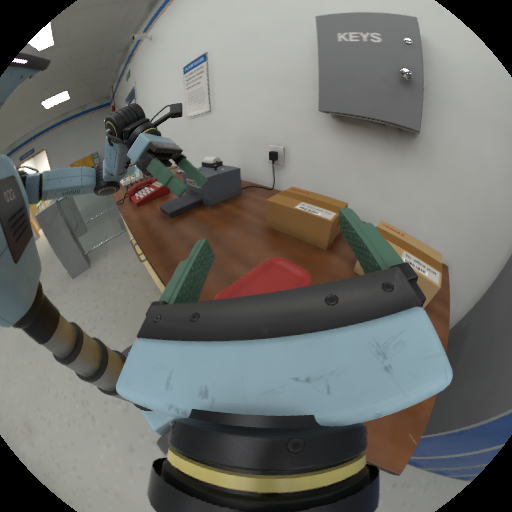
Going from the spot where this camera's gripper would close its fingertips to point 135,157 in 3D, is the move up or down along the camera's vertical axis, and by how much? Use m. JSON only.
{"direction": "up", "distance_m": 0.143}

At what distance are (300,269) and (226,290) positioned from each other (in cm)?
13.5

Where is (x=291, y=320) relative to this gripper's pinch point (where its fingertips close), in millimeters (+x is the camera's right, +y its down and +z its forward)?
(-3, 38, -96)

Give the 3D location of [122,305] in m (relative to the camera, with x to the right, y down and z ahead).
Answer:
(-1.173, 0.435, 1.325)

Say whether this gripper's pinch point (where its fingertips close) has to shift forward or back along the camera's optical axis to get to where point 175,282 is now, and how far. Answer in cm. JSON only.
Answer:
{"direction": "back", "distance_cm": 3.7}

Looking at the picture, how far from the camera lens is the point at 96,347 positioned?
33.3 centimetres

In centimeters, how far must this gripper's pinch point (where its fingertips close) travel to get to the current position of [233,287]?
17.4

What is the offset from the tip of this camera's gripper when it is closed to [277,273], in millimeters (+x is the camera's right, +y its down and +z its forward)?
(24, 49, 178)

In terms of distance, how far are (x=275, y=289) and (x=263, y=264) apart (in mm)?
59

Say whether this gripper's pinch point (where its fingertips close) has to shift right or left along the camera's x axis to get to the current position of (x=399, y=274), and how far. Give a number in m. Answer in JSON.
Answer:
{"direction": "right", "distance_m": 0.038}

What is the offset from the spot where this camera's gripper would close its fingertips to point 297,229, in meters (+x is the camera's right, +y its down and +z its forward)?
(0.099, -0.053, 0.347)

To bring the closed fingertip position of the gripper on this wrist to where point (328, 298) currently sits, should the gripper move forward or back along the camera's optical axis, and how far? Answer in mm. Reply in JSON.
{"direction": "back", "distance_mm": 94}

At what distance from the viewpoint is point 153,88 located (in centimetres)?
108.3

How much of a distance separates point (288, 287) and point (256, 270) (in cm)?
6.5

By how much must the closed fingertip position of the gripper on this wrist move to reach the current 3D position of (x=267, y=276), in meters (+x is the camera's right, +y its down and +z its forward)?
(0.006, 0.054, 0.174)

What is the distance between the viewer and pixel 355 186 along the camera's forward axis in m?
0.56

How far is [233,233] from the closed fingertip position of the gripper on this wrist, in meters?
0.41

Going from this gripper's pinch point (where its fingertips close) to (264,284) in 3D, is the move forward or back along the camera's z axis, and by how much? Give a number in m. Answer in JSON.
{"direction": "forward", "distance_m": 0.160}

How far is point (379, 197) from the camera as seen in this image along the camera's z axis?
51.1 cm

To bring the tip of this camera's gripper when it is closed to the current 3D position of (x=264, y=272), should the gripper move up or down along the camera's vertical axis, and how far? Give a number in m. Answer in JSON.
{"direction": "down", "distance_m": 0.048}
